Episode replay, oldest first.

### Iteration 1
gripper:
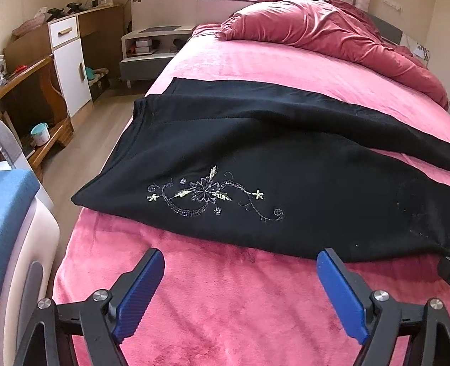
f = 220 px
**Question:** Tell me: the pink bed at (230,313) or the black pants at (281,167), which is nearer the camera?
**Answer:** the pink bed


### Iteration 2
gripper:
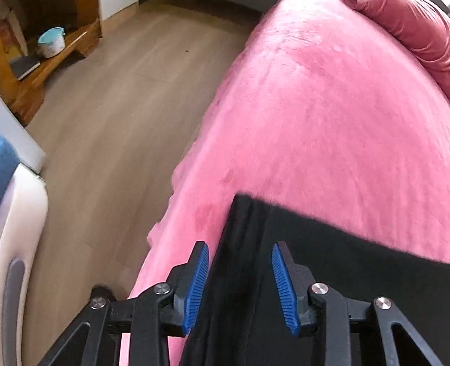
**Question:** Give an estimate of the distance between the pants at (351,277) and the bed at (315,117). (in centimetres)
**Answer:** 14.6 centimetres

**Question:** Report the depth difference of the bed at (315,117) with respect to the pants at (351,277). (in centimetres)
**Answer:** 5.6 centimetres


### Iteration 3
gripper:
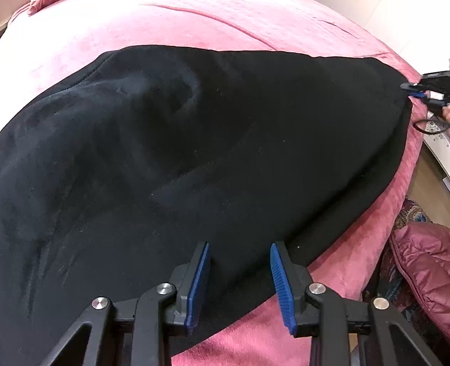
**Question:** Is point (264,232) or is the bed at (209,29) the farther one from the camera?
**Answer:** the bed at (209,29)

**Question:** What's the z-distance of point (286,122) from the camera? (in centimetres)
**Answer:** 18.1 centimetres

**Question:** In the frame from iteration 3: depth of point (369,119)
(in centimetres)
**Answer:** 21.3 centimetres

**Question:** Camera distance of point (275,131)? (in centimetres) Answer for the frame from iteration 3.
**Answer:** 17.5 centimetres

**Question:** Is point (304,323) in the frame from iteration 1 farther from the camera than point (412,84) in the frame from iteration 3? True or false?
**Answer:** false

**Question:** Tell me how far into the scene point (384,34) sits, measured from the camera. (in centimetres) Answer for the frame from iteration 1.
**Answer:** 121.5 centimetres

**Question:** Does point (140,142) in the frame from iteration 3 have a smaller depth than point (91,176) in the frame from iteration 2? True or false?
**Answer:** true

